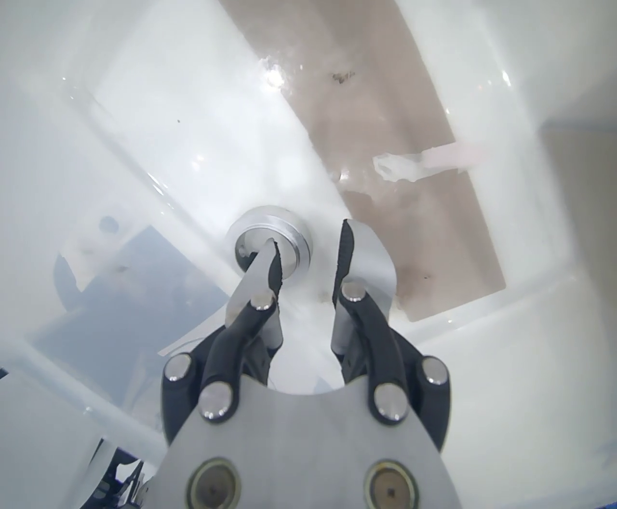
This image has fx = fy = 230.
(1) depth of the spot at pixel (552, 183)
No need to be exact.
Solution: 11cm
(2) What is the distance between the camera and the spot at pixel (221, 224)? No need to be exact.
Solution: 14cm
(3) Taking the spot at pixel (301, 40) as the closer one, how much farther is the spot at pixel (291, 204)? No need to be exact.
Solution: 3cm
(4) In this picture, how far from the camera is the spot at pixel (431, 453)? No need to be exact.
Solution: 5cm
(5) Less than 30cm from the camera: is that where the spot at pixel (523, 389) is? Yes or no?
Solution: yes
(6) How far does the spot at pixel (187, 84) lie from the point of view of this shot? No need to be exact.
Solution: 11cm
(7) Estimate how far the spot at pixel (187, 84) lies from the spot at pixel (221, 224) in the physical scene. No need to be exact.
Solution: 7cm
